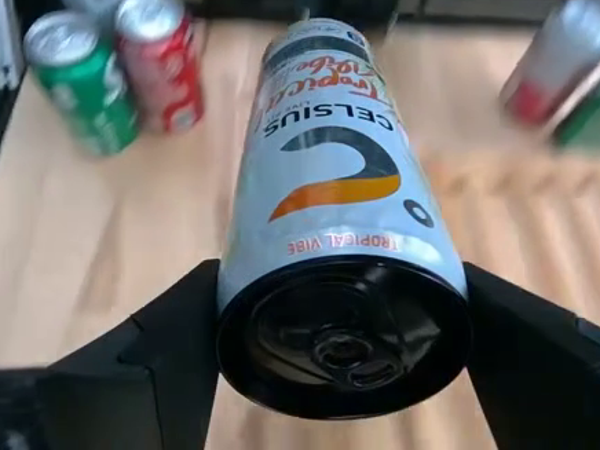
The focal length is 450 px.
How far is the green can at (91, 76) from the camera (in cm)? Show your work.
True span ≈ 6.0 cm
Endpoints: (54, 102), (116, 60)
Apparent span = √((116 - 54)² + (102 - 60)²) = 75 px
Depth = focal length · true span / apparent span = 450 · 6.0 / 75 = 36.0 cm
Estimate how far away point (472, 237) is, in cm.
43.4
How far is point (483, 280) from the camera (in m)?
0.09
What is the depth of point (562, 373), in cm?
6.6
